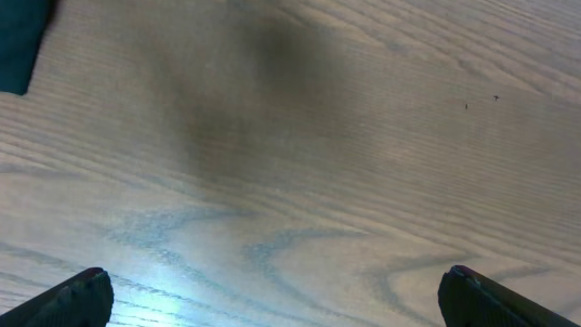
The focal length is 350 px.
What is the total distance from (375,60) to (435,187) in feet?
0.445

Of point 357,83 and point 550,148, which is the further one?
point 550,148

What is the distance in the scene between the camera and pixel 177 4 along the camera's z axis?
30.8 centimetres

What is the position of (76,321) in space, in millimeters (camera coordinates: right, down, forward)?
(-49, 36, 78)

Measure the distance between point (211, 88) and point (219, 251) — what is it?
140 mm

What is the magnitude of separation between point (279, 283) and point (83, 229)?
0.164m

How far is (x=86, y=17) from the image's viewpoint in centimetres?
29.0

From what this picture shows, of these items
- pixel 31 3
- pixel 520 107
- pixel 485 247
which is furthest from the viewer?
pixel 520 107

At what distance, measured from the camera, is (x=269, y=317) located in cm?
29.2

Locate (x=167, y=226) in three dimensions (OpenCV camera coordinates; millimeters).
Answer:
(-101, 52, 283)

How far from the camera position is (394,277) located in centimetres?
32.0

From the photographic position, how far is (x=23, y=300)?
0.254m

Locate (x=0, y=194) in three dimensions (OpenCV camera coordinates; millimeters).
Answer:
(-223, 24, 260)

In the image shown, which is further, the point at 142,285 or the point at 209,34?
the point at 209,34

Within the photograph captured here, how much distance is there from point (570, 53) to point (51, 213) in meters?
0.539

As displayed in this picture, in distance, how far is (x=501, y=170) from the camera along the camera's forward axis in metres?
0.359

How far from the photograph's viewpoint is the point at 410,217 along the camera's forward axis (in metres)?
0.331

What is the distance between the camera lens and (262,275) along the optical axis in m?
0.295

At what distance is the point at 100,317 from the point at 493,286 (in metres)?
0.096

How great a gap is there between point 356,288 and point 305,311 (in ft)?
0.161

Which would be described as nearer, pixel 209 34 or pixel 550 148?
pixel 209 34

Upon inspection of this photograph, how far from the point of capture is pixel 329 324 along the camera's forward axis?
30.2 centimetres

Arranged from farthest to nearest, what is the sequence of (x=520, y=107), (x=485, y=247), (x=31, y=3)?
(x=520, y=107)
(x=485, y=247)
(x=31, y=3)
